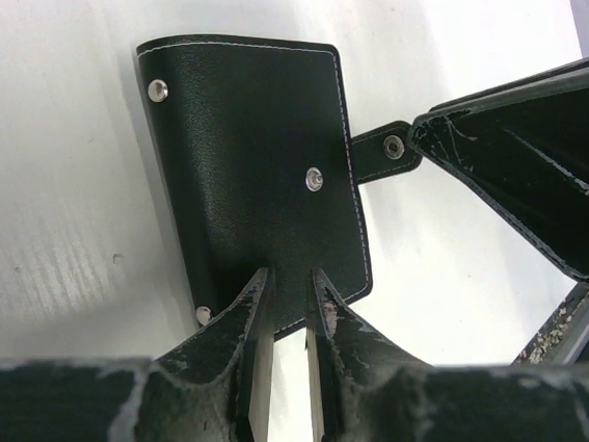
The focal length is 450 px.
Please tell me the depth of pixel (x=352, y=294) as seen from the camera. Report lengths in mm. 185 millimetres, roughly.
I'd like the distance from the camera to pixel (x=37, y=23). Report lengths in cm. Pixel (x=37, y=23) sits about 13.3 centimetres away.
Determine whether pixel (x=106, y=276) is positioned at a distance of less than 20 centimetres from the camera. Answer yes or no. Yes.
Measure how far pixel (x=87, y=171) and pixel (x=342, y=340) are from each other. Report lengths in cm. Somewhere around 9.6 centimetres.
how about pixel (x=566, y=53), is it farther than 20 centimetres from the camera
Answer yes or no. Yes.
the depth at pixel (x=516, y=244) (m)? Looks like 0.326 metres.
